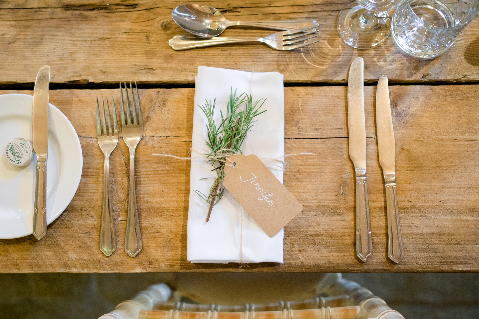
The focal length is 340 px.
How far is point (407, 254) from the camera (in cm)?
38.8
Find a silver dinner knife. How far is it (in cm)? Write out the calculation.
Pixel: (359, 156)
Opposite edges: (355, 59), (365, 261)
Apparent size = √((365 − 355)² + (261 − 59)²) = 202 px
True size ≈ 24.1 cm
Depth = focal length × true size / apparent size = 340 × 24.1 / 202 = 40.6 cm
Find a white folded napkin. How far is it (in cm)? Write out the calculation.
Pixel: (258, 144)
Opposite edges: (225, 263), (242, 72)
Apparent size = √((242 − 225)² + (263 − 72)²) = 192 px
True size ≈ 22.0 cm
Depth = focal length × true size / apparent size = 340 × 22.0 / 192 = 39.0 cm
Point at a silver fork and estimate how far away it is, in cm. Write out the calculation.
Pixel: (131, 142)
Opposite edges: (130, 83), (132, 255)
Apparent size = √((132 − 130)² + (255 − 83)²) = 172 px
True size ≈ 19.9 cm
Depth = focal length × true size / apparent size = 340 × 19.9 / 172 = 39.3 cm
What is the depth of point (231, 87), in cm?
40.8
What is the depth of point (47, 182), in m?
0.391
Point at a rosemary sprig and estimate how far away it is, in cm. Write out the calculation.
Pixel: (227, 137)
Opposite edges: (207, 221), (241, 94)
Apparent size = √((241 − 207)² + (221 − 94)²) = 131 px
True size ≈ 15.1 cm
Depth = focal length × true size / apparent size = 340 × 15.1 / 131 = 39.2 cm
